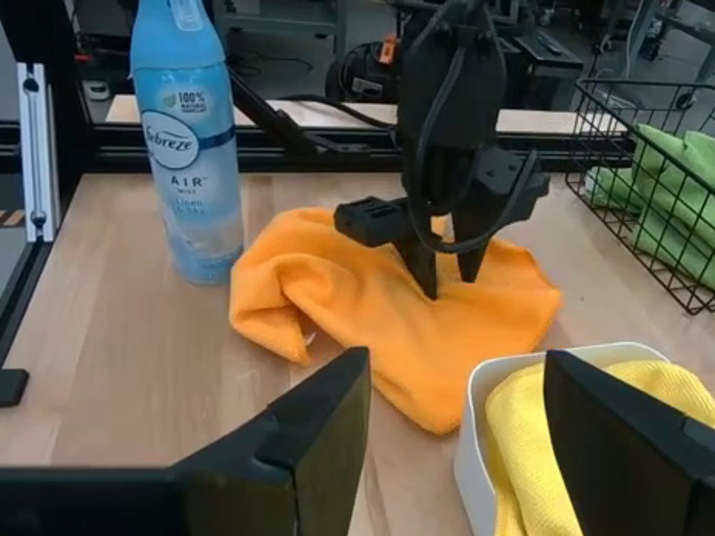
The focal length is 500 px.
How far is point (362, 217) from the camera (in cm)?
33.8
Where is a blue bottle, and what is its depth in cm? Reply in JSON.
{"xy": [176, 48], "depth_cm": 28.9}
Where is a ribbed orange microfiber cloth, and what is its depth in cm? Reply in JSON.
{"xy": [307, 271], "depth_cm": 37.4}
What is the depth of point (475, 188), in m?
0.346
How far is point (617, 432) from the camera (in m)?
0.075
